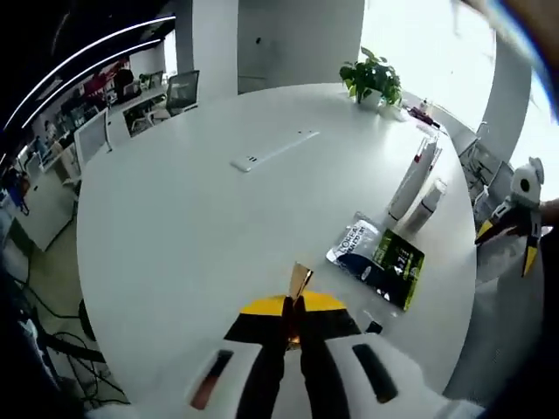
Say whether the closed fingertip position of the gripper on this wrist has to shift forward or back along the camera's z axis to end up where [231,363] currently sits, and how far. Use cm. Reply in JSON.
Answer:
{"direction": "back", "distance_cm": 7.8}

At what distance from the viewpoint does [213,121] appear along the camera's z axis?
0.581 metres

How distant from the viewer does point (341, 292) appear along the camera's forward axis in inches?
8.74

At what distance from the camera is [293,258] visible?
0.256m

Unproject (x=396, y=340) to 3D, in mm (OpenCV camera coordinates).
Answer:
(157, 181, 167)

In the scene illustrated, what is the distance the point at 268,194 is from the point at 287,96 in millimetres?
769

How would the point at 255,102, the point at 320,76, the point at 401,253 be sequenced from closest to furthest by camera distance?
1. the point at 401,253
2. the point at 255,102
3. the point at 320,76

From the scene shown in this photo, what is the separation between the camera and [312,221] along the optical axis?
30.1cm

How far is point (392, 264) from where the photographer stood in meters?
0.245

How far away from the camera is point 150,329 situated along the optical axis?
163 mm

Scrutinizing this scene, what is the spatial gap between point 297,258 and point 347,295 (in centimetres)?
8.9

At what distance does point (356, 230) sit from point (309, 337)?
25.0 centimetres

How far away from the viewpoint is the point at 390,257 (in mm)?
252

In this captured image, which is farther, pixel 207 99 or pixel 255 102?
pixel 207 99

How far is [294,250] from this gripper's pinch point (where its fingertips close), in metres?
0.143

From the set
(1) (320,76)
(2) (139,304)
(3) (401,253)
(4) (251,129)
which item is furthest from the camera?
(1) (320,76)

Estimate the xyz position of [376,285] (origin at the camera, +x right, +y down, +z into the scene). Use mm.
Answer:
(134, 108, 224)

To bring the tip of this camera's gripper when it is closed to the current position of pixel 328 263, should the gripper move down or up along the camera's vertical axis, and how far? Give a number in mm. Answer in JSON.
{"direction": "down", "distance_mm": 27}

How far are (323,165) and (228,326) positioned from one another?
14.51 inches

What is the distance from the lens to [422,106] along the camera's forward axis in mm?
1012

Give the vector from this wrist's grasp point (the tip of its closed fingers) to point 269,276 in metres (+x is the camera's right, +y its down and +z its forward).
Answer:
(-0.015, 0.040, 0.113)

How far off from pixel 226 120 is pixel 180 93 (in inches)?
59.59

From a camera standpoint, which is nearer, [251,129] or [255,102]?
[251,129]

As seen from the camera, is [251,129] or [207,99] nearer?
[251,129]

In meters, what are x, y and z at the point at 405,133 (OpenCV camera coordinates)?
(0.560, -0.344, 0.652)

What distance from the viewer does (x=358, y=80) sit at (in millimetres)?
720

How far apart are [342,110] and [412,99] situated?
1754mm
